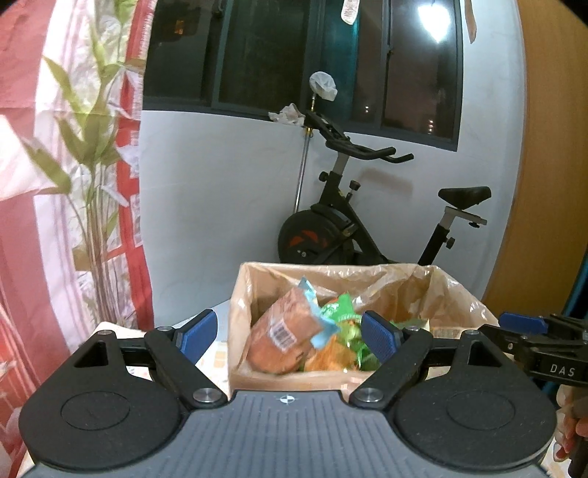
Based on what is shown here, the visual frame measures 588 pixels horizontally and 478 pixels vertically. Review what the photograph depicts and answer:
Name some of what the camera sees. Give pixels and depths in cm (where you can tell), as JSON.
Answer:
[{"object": "dark window", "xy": [265, 55]}, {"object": "red leaf-printed curtain", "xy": [55, 184], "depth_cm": 33.5}, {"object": "black exercise bike", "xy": [342, 221], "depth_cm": 132.3}]

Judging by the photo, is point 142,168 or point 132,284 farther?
point 142,168

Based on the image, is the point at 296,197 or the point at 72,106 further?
the point at 296,197

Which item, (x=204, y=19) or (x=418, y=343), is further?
(x=204, y=19)

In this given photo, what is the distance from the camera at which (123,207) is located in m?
0.597

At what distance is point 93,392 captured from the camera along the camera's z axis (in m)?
0.051

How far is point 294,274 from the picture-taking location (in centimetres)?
36.3

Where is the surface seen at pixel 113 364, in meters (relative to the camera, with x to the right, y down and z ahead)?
(-0.052, 0.035, 0.065)

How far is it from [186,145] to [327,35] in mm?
1387

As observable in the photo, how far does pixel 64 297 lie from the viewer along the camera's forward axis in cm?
38.8

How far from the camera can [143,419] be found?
0.047m

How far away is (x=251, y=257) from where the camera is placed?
1.563 meters

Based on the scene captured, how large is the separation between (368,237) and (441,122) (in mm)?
770

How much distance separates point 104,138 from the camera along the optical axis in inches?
18.04

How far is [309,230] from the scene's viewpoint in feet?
4.783

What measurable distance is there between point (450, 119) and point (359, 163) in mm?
600

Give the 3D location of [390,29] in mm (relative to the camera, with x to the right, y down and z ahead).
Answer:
(650, -1371, 1217)

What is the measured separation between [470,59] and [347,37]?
0.912 m
